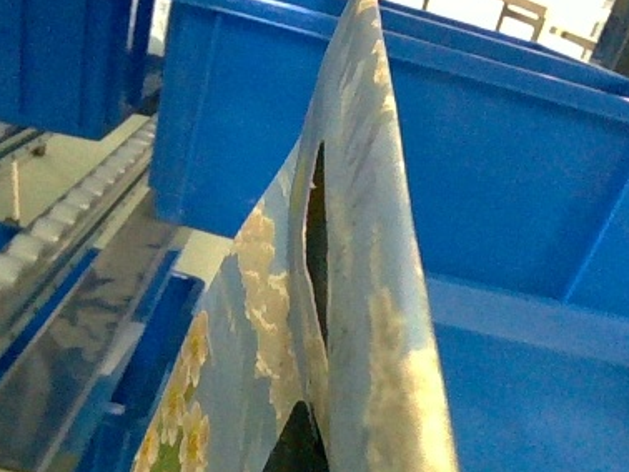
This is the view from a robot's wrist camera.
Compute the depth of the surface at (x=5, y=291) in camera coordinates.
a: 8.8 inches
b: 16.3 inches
b
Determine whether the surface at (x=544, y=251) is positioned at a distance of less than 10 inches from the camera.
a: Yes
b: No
b
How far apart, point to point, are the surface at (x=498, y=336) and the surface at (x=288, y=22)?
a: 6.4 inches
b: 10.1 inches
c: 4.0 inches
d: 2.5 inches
b
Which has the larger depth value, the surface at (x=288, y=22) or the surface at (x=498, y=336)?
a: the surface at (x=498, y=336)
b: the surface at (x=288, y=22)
a
